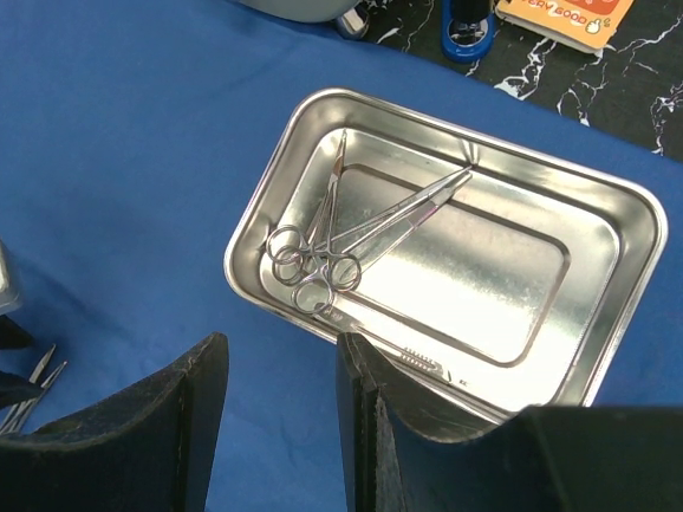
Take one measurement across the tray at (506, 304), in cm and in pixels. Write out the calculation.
Real size ~ 23.8 cm
Opposite edges: (268, 165), (624, 330)
Size in pixels = sqrt((624 - 268)**2 + (330 - 165)**2) = 392 px
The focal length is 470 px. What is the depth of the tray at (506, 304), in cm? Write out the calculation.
Depth = focal length * real size / size in pixels = 470 * 23.8 / 392 = 28.5 cm
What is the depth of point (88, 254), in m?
0.397
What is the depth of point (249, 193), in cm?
36.8
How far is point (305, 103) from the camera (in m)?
0.320
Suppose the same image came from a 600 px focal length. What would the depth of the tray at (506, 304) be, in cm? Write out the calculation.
Depth = focal length * real size / size in pixels = 600 * 23.8 / 392 = 36.4 cm
